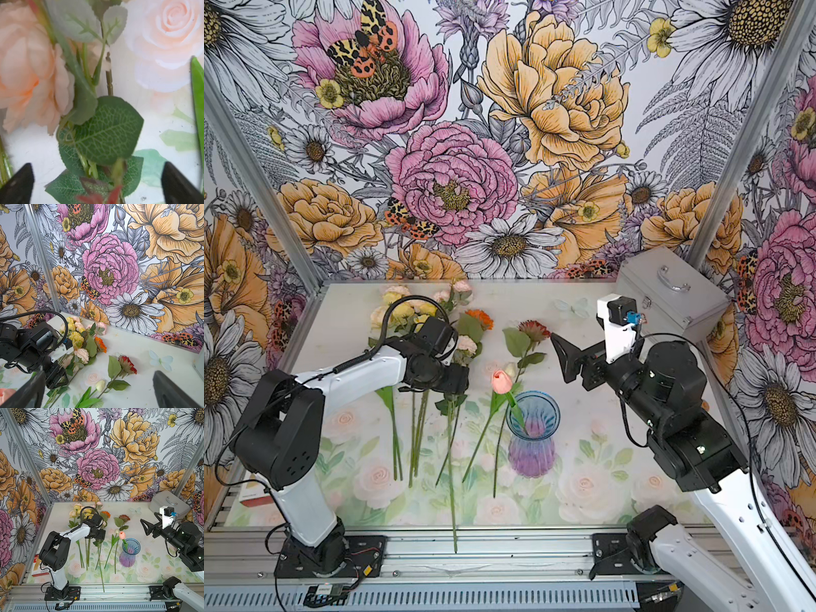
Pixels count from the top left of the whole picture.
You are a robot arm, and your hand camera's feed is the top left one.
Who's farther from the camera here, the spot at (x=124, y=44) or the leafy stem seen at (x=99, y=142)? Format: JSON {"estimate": "spot at (x=124, y=44)"}
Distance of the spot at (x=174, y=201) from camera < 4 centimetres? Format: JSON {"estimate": false}
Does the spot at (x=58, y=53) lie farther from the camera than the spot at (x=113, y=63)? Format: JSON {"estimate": false}
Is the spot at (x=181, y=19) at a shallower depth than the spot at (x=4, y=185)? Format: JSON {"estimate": false}
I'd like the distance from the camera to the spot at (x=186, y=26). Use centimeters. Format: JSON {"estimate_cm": 13.4}
